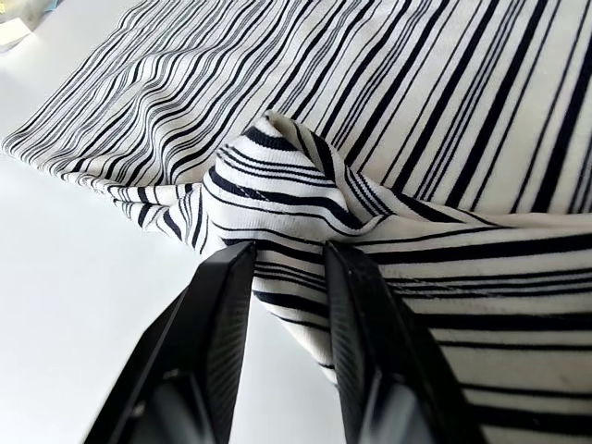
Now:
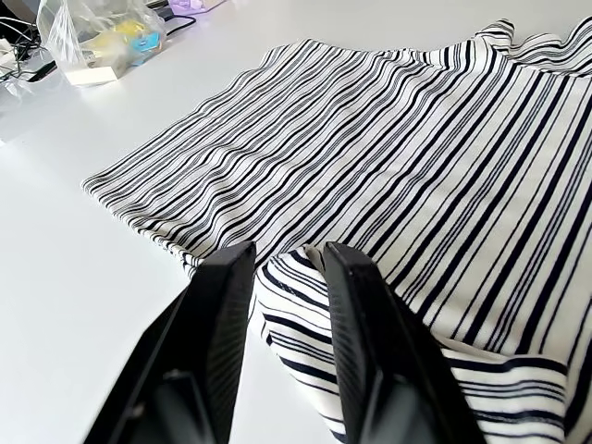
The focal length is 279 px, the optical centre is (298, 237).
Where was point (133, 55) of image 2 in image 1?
[43, 0]
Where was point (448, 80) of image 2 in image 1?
out of view
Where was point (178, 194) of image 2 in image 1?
[107, 123]
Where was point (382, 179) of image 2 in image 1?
[370, 28]
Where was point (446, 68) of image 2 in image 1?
out of view
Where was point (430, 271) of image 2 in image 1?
[463, 121]
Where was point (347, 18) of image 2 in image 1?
out of view
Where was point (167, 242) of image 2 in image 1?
[102, 181]
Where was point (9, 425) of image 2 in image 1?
out of view
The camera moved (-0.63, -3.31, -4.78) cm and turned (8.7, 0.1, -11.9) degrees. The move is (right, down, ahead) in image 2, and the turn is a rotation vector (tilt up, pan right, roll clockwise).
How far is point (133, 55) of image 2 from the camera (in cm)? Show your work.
In image 1: (43, 0)
Lens distortion: too large to triangulate
Depth by eye: about 49.9 cm
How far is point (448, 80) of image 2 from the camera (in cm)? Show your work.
In image 1: out of view, so can't triangulate
Depth by eye: about 26.5 cm
